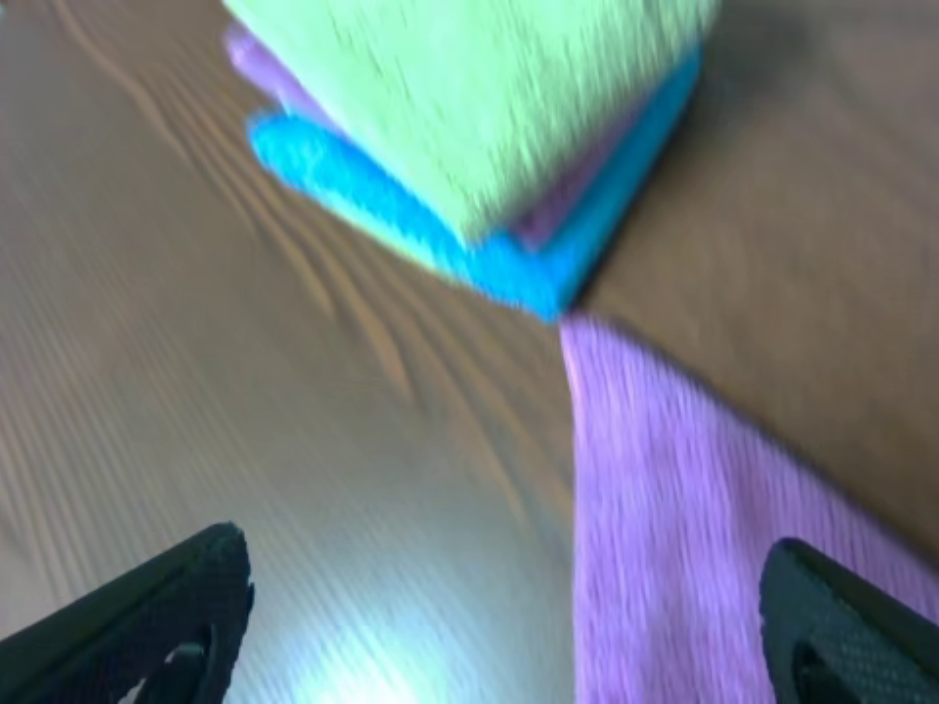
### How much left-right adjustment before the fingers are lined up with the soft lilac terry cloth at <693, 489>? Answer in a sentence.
Taken left-right from the claw, the soft lilac terry cloth at <693, 489> is located 6.5 cm right.

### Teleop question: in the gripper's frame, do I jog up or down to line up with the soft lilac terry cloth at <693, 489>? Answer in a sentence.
In the gripper frame, pointing straight at the soft lilac terry cloth at <693, 489> requires the gripper to move down.

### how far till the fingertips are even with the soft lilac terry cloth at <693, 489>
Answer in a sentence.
Ignoring sideways offset, the soft lilac terry cloth at <693, 489> is ahead of the fingertips along the gripper's pointing direction by 10.6 cm.

